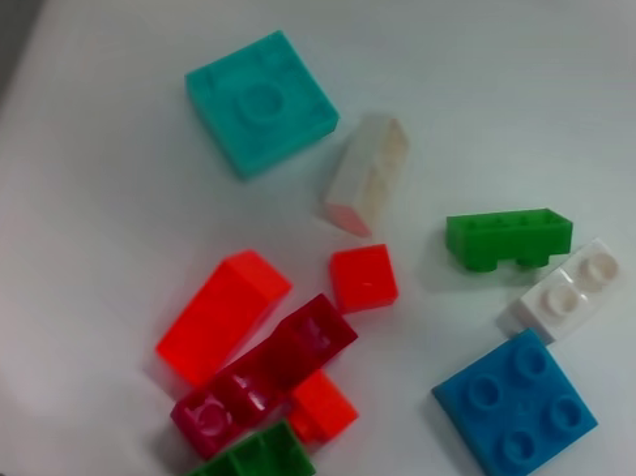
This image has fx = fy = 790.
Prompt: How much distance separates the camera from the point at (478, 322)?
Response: 22.6cm.

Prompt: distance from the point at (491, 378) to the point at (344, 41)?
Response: 11.3cm.

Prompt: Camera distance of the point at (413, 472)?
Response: 21.1cm.

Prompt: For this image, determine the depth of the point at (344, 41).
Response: 25.0cm.

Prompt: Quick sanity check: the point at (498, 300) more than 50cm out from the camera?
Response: Nope.

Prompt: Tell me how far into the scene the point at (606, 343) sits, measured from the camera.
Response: 22.9cm.

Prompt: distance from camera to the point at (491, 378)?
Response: 21.4cm.

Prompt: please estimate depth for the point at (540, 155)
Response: 24.5cm.

